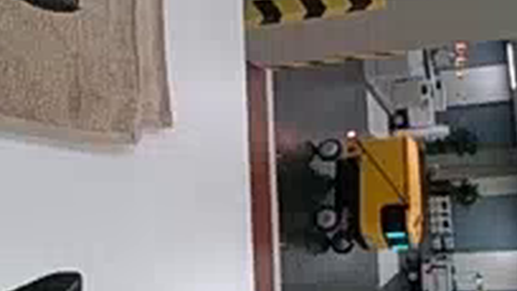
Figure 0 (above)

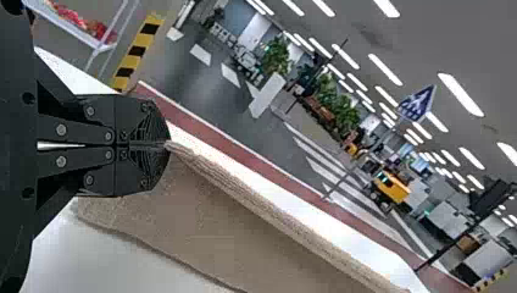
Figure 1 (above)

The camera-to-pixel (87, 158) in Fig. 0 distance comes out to 35 centimeters.
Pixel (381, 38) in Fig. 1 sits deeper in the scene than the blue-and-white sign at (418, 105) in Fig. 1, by 185 centimeters.
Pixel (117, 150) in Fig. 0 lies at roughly 38 centimeters from the camera.
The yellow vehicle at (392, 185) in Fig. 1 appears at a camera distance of 577 centimeters.
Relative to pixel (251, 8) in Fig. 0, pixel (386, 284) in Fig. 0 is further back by 444 centimeters.
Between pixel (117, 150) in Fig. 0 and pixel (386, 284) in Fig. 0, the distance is 681 centimeters.
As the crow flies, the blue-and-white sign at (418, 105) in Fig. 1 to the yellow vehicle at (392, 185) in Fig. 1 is 310 centimeters.
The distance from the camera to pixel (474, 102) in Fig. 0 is 1125 centimeters.
